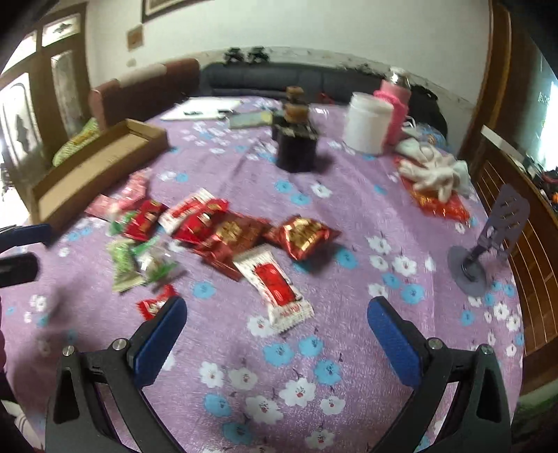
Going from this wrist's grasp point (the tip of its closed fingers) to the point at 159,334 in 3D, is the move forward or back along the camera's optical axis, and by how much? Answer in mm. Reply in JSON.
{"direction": "back", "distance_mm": 55}

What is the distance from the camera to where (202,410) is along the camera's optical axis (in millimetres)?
108

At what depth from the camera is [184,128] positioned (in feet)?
1.41

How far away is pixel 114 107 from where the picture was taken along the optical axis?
0.86 meters

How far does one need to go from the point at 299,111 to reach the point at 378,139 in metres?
0.18

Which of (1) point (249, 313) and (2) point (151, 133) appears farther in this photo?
(2) point (151, 133)

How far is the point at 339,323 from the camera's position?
0.16m

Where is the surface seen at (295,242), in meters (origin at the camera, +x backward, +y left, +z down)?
(-0.194, -0.016, 0.007)

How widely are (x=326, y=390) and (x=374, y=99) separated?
44.4cm

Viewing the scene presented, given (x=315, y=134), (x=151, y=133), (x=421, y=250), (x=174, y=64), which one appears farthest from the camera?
(x=174, y=64)

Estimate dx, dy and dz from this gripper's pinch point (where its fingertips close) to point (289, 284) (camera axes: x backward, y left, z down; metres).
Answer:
(-0.046, -0.009, 0.005)

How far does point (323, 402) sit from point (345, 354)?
1.68 inches

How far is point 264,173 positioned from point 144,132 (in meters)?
0.30

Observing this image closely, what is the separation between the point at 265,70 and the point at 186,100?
661 millimetres

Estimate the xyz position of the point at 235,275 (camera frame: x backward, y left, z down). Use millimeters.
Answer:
(-186, 37, 36)

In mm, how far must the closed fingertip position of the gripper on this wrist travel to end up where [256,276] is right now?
46

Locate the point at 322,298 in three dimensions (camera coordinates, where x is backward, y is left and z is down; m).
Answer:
(-0.178, -0.038, 0.055)

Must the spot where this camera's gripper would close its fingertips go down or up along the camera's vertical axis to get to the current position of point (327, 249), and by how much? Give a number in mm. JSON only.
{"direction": "up", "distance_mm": 21}

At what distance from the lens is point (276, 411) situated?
0.372 ft

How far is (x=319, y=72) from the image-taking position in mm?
1083

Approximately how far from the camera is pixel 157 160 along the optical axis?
322 mm

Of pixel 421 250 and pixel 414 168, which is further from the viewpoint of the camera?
pixel 414 168

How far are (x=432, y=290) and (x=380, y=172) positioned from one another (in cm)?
21.9

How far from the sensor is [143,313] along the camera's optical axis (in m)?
0.14

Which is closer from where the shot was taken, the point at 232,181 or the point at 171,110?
the point at 232,181

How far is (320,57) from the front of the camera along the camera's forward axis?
1.13m

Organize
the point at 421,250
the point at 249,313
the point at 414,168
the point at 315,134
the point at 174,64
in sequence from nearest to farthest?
the point at 249,313
the point at 421,250
the point at 315,134
the point at 414,168
the point at 174,64
